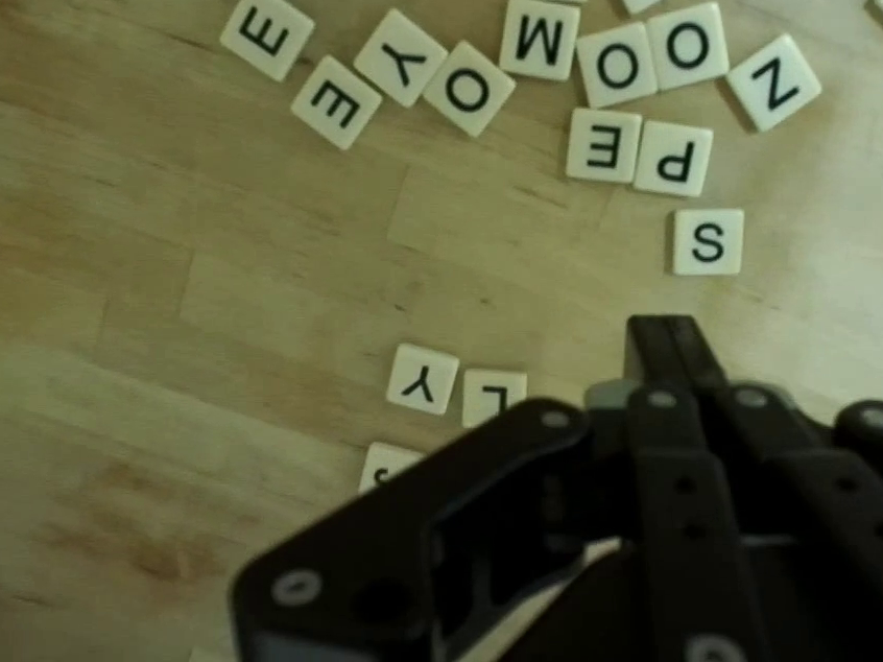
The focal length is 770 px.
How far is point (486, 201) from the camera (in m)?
0.22
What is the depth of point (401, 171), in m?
0.21
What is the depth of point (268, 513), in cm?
25.0
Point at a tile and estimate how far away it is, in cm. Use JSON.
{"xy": [269, 28], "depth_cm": 20.1}
